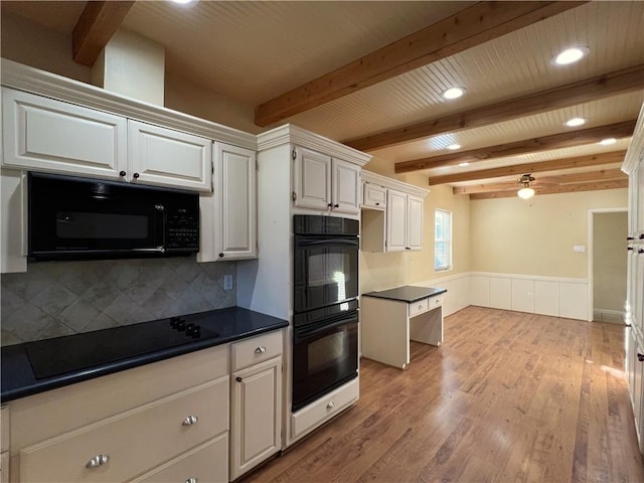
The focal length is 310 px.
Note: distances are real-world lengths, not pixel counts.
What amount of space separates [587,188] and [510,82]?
5.04m

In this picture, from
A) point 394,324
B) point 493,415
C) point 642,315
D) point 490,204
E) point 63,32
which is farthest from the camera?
point 490,204

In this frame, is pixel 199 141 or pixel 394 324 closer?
pixel 199 141

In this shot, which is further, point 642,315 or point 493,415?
point 493,415

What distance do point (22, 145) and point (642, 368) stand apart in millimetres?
3951

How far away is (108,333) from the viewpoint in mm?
1881

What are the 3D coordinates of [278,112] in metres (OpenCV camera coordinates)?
(-0.38, -1.12, 2.66)

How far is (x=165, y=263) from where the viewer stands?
2.23m

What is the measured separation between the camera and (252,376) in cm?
200

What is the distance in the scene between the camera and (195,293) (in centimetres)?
239

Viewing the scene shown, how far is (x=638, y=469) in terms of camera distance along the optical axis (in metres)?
2.09

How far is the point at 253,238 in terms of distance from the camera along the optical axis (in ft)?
7.79

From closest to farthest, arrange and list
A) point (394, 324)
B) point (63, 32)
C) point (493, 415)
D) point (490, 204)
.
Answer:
point (63, 32)
point (493, 415)
point (394, 324)
point (490, 204)

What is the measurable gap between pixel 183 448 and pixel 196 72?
2.46m

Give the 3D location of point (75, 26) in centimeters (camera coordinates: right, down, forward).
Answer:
(-141, -123, 176)

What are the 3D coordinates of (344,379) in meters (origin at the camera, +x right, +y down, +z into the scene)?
(0.20, 1.22, 2.71)

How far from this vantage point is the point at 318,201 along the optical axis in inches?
95.4

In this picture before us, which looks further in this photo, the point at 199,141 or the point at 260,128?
the point at 260,128

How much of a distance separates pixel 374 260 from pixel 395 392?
1746 millimetres

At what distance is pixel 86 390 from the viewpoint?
1369mm

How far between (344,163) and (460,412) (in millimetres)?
2468

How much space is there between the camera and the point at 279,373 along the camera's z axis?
2.16 meters

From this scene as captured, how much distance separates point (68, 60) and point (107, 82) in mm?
347
